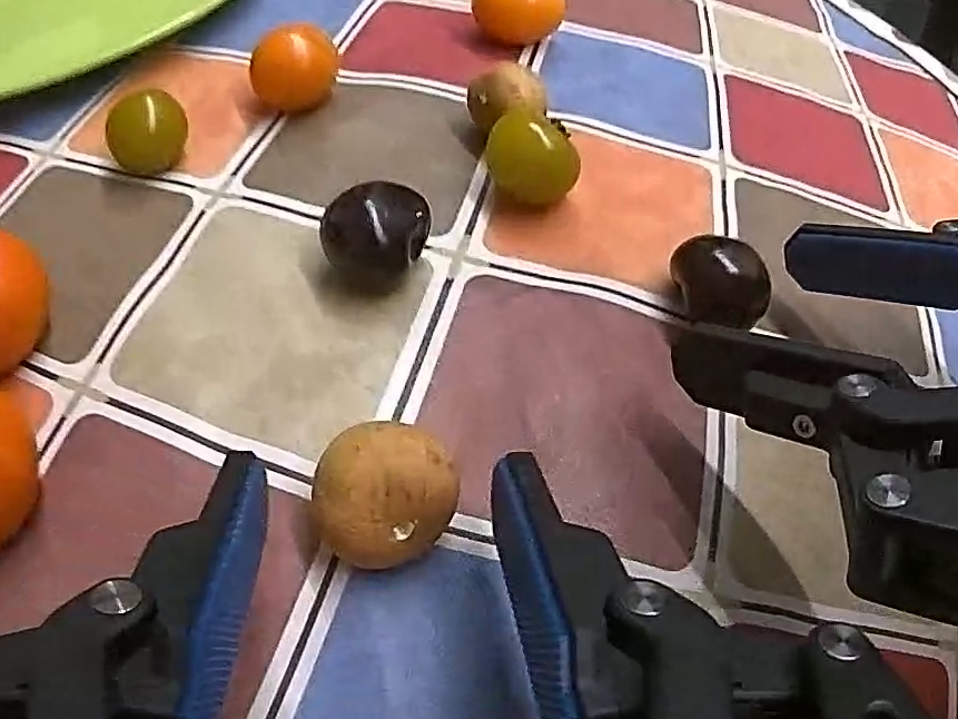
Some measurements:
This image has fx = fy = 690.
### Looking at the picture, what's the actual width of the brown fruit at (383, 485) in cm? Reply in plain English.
Best guess: 2.7 cm.

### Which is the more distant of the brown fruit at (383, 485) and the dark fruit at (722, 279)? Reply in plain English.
The farther one is the dark fruit.

